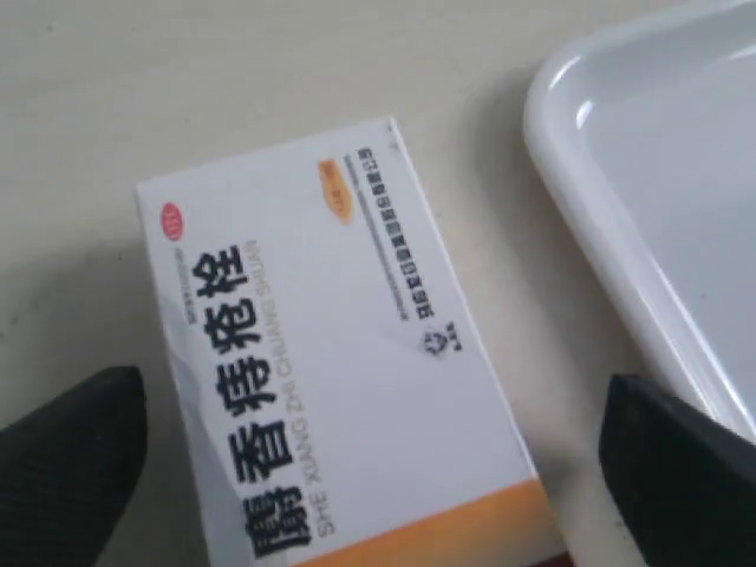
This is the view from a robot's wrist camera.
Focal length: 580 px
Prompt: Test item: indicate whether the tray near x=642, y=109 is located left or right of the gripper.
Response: right

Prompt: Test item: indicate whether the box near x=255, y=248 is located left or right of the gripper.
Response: left

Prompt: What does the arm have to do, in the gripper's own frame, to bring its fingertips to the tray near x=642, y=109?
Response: 0.072 metres right / 0.053 metres up / 0.067 metres forward

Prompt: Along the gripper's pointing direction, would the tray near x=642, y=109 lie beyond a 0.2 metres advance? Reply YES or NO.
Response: NO

